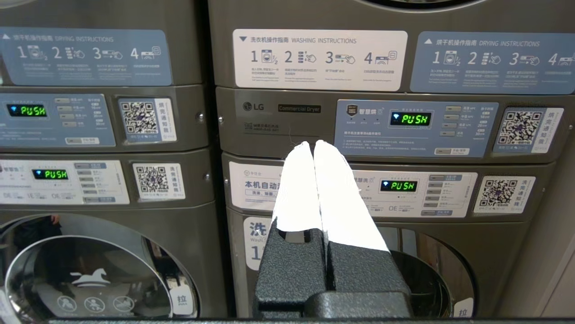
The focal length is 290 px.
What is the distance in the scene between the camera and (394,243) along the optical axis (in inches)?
24.79

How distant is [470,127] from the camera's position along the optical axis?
0.518 meters

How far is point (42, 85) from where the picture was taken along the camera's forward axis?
0.532m

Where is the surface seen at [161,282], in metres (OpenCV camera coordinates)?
(-0.326, 0.304, 0.740)

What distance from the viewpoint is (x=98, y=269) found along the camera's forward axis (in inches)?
28.61

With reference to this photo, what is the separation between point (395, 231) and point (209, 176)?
0.419 metres

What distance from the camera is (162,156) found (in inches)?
23.64

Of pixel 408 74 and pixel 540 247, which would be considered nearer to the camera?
pixel 408 74

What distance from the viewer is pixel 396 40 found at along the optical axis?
1.528 feet

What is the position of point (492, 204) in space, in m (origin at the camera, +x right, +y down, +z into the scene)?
(0.411, 0.083, 0.586)

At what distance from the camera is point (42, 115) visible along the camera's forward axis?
55.3 centimetres

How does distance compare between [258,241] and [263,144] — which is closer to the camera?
[263,144]

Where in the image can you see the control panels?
[415, 126]

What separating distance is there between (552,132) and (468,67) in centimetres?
21.3

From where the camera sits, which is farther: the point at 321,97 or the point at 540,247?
the point at 540,247

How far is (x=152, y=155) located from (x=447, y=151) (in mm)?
578

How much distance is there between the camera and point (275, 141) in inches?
21.81

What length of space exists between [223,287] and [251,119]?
19.24 inches
